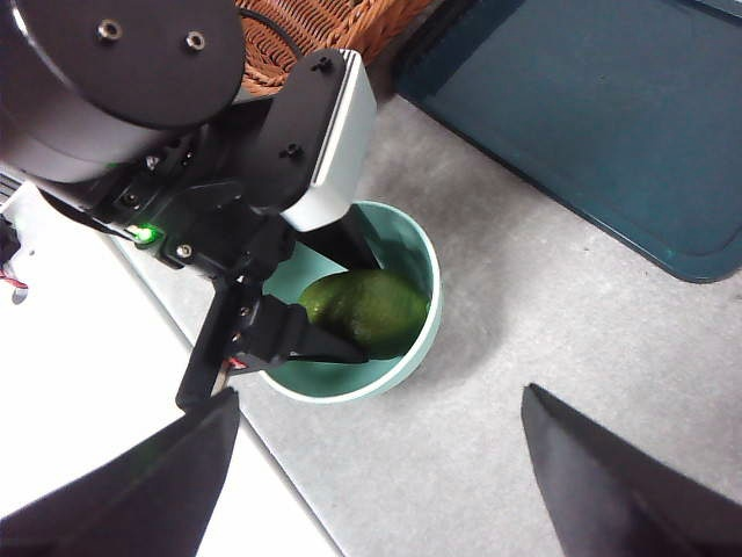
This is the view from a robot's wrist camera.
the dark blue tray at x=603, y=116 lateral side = right
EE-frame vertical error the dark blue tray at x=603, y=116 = up: 2 inches
